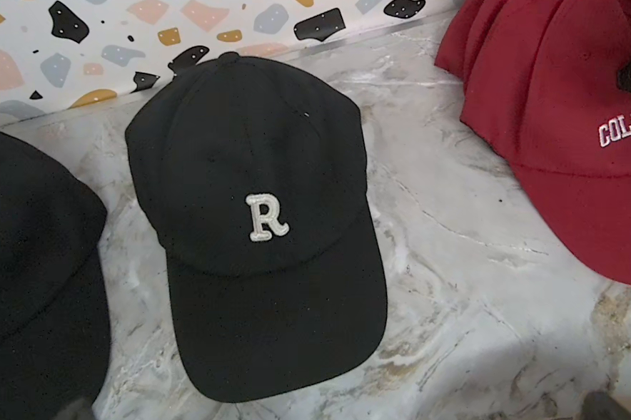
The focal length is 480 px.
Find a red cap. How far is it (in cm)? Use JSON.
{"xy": [622, 170], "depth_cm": 37.2}
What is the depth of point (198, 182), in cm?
34.3
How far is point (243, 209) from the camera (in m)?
0.34
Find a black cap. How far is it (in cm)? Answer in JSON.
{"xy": [245, 140], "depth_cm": 33.4}
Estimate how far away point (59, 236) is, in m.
0.37
